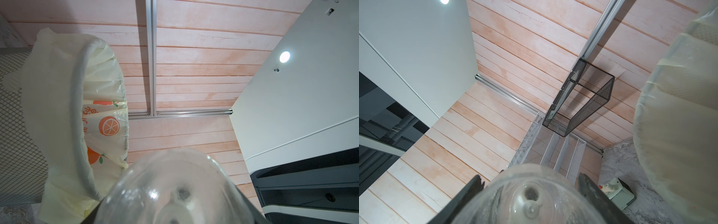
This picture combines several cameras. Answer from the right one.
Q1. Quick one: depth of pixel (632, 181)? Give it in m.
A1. Roughly 0.464 m.

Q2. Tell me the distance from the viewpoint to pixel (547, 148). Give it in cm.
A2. The camera is 68.7 cm from pixel (547, 148).

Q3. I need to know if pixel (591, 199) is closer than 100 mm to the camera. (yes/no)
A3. Yes

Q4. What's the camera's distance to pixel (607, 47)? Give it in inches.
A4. Estimated at 16.2 in.

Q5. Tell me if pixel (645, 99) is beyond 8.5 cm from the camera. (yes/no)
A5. Yes

